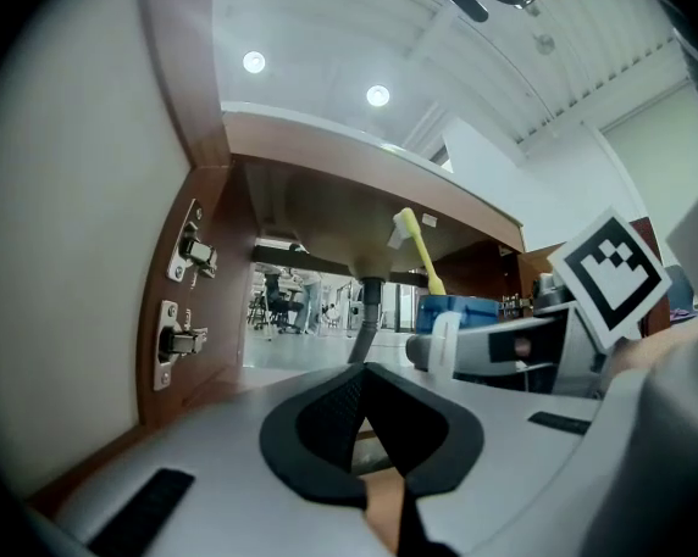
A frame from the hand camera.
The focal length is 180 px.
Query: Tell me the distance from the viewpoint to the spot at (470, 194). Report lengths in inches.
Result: 10.3 in.
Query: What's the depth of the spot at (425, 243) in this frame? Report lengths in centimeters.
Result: Maybe 33.8 cm.
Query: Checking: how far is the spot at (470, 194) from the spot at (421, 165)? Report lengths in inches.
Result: It comes to 4.3 in.
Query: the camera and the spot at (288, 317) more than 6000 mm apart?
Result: no
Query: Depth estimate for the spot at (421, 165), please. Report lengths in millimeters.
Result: Estimated at 230 mm.
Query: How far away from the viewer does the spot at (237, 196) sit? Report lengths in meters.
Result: It's roughly 0.257 m from the lens.
